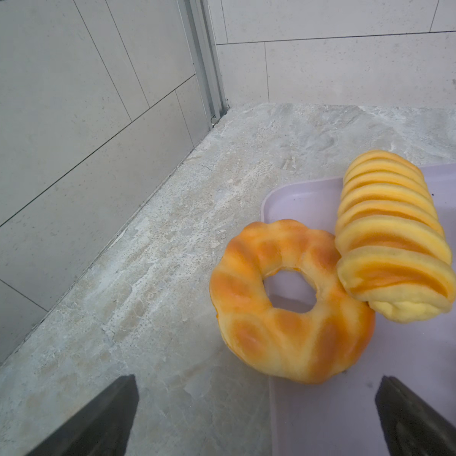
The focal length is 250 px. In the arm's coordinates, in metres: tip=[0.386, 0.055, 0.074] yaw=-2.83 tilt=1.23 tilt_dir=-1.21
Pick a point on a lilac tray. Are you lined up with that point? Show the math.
Lilac tray: pixel (442, 353)
Where the gripper would land, going straight down: (269, 425)
Error right in the picture ≈ 0.104 m
Error up in the picture ≈ 0.030 m
Picture right, in the arm's axes = (cos(yaw), sin(yaw)) = (cos(-2.83), sin(-2.83)) = (-0.952, -0.307)
Picture up, in the arm's axes = (-sin(yaw), cos(yaw)) = (0.307, -0.952)
Move = error right × picture right + error up × picture up = 0.104 × (-0.952, -0.307) + 0.030 × (0.307, -0.952) = (-0.090, -0.060) m
Goal = tip + move = (0.386, 0.055) + (-0.090, -0.060) = (0.296, -0.005) m
Distance to move = √((-0.090)² + (-0.060)²) = 0.108 m
Lined up (within 0.02 m)? 0.108 ≥ 0.02, so no
